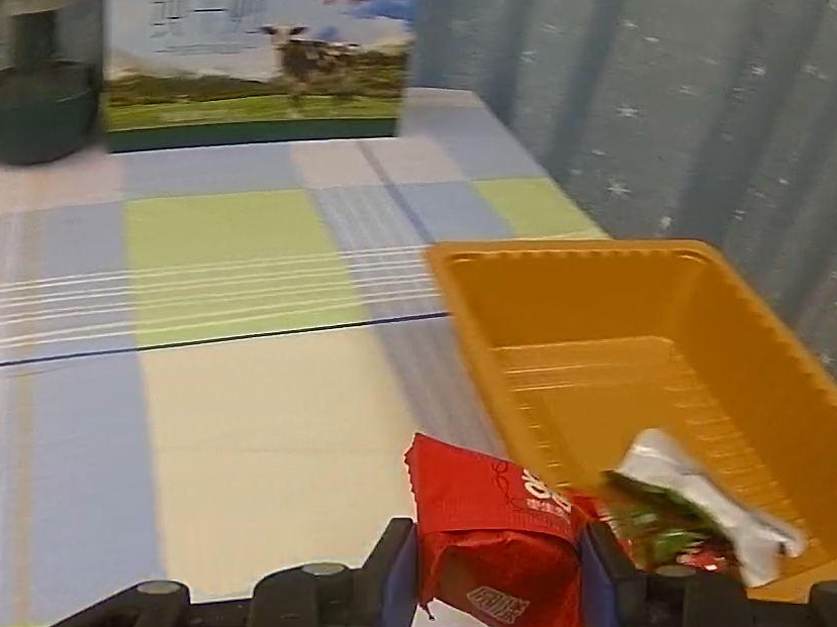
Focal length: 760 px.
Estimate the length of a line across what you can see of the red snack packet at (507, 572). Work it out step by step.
True size ≈ 3.1 cm
Edge pixels: (485, 621), (547, 487)
Apparent size = √((547 - 485)² + (621 - 487)²) = 148 px
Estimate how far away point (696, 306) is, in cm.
51.6
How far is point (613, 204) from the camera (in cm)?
100.8
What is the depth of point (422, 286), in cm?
52.1
